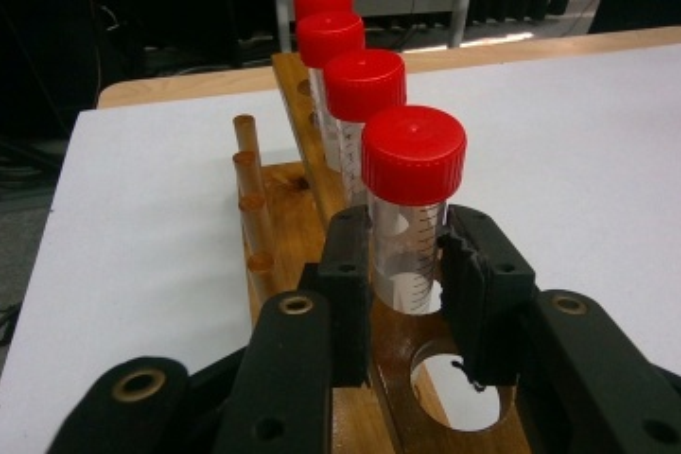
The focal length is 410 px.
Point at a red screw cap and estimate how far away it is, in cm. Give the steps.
Location: (331, 34)
Edge pixels: (297, 39), (364, 39)
Size in the image = 364 − 297 = 67 px
True size ≈ 2.0 cm
Distance from the camera = focal length × true size ÷ size in the image = 410 × 2.0 ÷ 67 = 12.2 cm
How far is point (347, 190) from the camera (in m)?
0.110
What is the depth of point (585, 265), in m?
0.234
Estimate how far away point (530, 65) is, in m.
0.435
